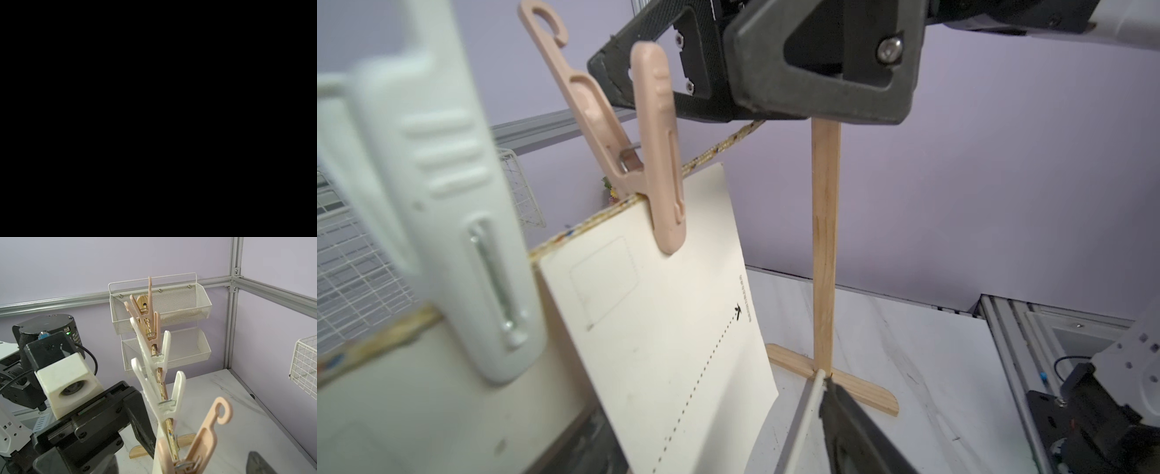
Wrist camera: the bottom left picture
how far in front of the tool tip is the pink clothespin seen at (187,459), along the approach around 0.016 m
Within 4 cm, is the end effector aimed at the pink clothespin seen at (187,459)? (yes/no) yes
